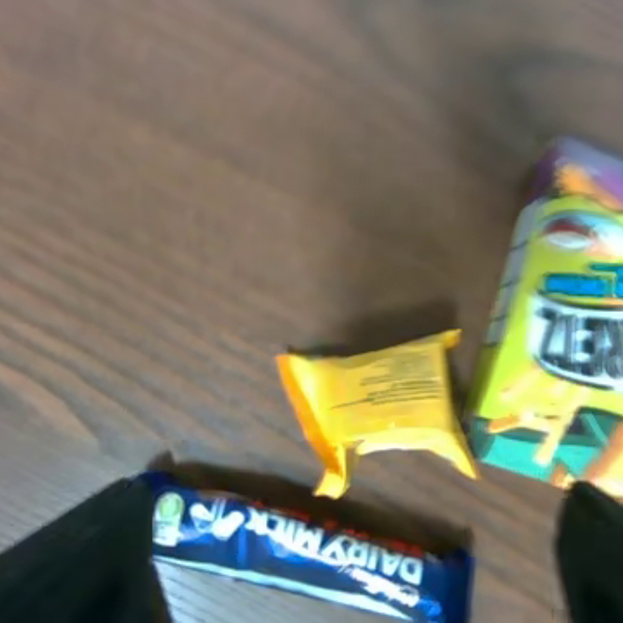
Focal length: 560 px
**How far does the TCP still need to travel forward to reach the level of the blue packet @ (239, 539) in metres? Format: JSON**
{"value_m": 0.088}

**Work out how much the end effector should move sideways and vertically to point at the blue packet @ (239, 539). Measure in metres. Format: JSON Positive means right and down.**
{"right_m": -0.043, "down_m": 0.105}

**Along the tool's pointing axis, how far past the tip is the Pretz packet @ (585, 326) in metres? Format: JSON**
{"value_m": 0.140}

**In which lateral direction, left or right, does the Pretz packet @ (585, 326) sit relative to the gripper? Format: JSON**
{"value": "right"}

